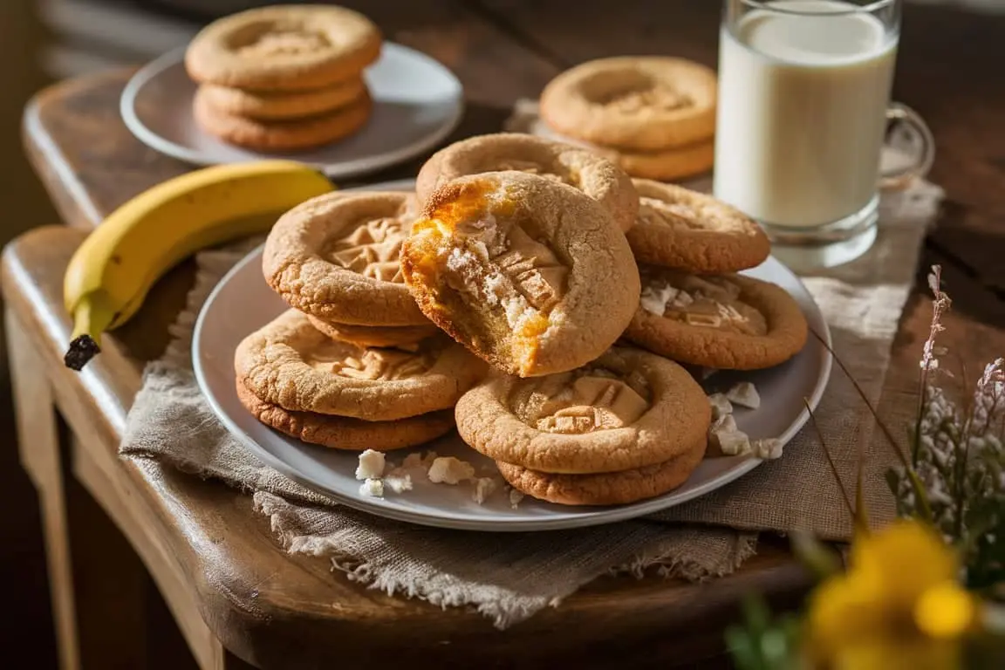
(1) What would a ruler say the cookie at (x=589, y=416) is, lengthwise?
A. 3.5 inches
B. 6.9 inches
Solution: A. 3.5 inches
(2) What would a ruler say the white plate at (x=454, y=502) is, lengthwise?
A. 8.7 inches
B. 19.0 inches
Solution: A. 8.7 inches
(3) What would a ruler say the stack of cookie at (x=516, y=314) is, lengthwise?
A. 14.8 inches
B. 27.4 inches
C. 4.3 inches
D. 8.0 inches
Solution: D. 8.0 inches
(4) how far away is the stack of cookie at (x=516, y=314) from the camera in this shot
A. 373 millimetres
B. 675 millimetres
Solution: B. 675 millimetres
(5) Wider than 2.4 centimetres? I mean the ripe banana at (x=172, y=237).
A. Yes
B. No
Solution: A. Yes
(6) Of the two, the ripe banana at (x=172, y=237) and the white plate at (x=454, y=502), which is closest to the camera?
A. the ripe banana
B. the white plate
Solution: B. the white plate
